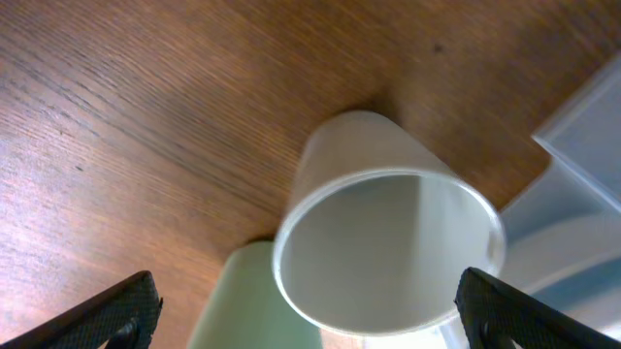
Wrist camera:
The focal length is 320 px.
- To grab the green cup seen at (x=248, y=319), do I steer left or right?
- Left
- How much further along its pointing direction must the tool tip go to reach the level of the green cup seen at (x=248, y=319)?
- 0.034 metres
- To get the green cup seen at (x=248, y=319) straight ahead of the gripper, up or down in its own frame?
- Down
